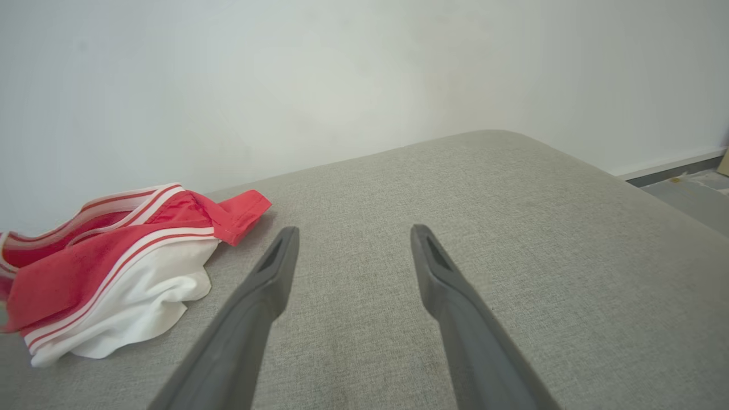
Distance of the spot at x=77, y=313 from the lens? I need it in centimetres.
20.4 centimeters or so.
What's the range from the camera to the spot at x=413, y=345? I need it in centimetres.
The spot at x=413, y=345 sits about 17.4 centimeters away.
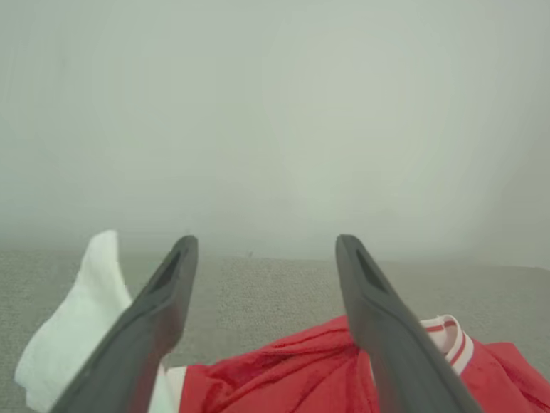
Distance of the spot at x=45, y=117 from the lens? I need it in centimetres.
38.7 centimeters or so.
What's the range from the camera to the spot at x=337, y=58? I need it in centimetres.
The spot at x=337, y=58 sits about 44.1 centimeters away.
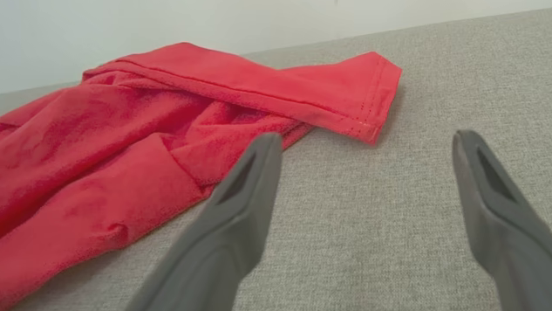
Distance of the spot at x=66, y=143 from the lens? I need it in centimetres.
29.1 centimeters or so.
What's the range from the camera to the spot at x=228, y=200? I need it in centimetres.
The spot at x=228, y=200 sits about 9.6 centimeters away.
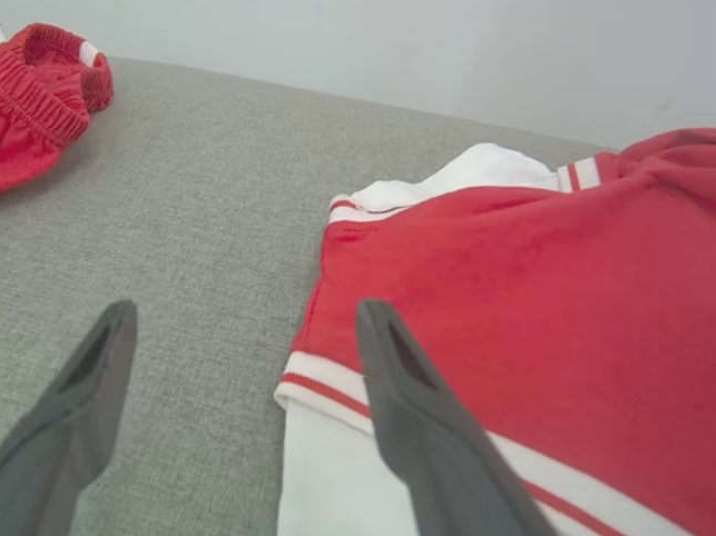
Distance of the spot at x=398, y=71 from the lens? I need it in centimetres.
61.1 centimeters or so.
What's the range from the camera to the spot at x=597, y=436? I need it in centimetres.
The spot at x=597, y=436 sits about 18.2 centimeters away.
